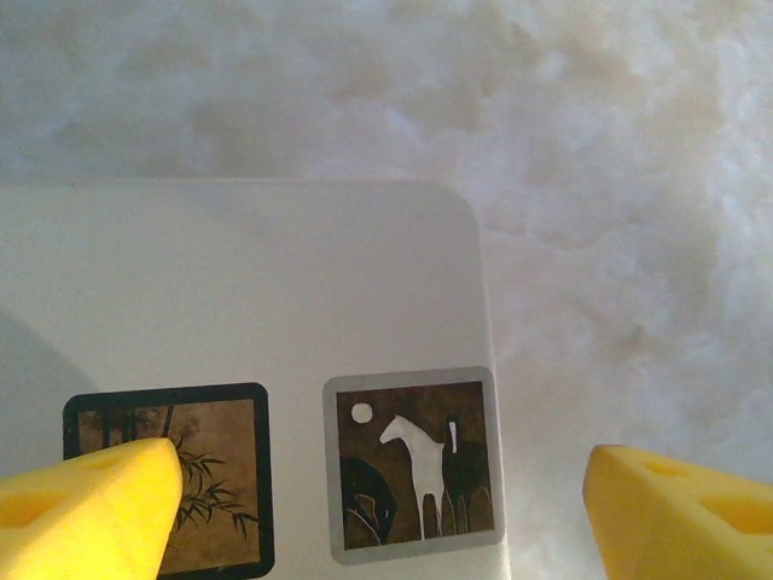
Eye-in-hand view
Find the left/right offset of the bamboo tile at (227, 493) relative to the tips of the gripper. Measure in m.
0.031 meters to the left, more or less.
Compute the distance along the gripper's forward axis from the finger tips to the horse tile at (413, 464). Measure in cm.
0.6 centimeters along the approach axis.
